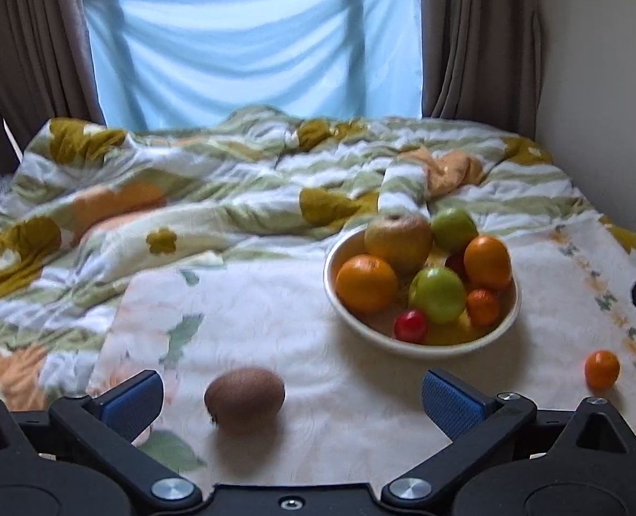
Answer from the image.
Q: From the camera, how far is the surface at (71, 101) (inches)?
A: 48.5 in
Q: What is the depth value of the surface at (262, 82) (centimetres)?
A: 146.1 cm
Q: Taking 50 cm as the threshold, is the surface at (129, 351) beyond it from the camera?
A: no
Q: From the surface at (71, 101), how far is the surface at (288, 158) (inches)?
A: 35.4 in
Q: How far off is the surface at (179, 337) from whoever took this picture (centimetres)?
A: 37.5 cm
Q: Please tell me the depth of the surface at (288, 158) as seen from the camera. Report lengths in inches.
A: 44.4 in
